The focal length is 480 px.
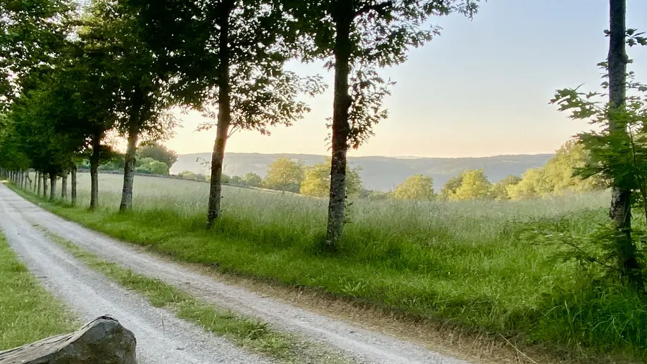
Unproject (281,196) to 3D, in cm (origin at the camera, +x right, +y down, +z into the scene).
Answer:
(-222, 82, 2302)

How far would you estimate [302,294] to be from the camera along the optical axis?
28.1ft

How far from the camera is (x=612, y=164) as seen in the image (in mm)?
6425

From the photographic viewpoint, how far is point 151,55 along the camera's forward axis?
1529 cm

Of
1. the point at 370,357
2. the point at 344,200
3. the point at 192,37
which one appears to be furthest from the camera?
the point at 192,37

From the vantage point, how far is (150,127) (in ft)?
68.2

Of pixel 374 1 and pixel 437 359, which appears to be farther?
pixel 374 1

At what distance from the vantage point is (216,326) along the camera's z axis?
21.3 feet

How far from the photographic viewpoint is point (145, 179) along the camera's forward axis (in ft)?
158

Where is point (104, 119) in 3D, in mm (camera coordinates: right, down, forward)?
(-9982, -2743, 20813)

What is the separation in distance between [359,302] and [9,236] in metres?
14.1

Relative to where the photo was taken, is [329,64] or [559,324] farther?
[329,64]

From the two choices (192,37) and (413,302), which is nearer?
(413,302)

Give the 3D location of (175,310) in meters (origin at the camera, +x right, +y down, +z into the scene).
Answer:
(-2.42, 2.08, 7.31)

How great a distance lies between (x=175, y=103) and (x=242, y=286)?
8.72 metres

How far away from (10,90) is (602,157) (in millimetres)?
13801

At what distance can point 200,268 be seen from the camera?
432 inches

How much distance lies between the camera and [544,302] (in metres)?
6.48

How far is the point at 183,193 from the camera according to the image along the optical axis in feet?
94.4

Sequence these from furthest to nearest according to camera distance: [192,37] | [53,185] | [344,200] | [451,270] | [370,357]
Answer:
[53,185]
[192,37]
[344,200]
[451,270]
[370,357]

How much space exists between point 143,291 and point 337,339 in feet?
14.0

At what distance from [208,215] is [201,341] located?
936 centimetres

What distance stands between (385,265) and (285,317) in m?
2.90
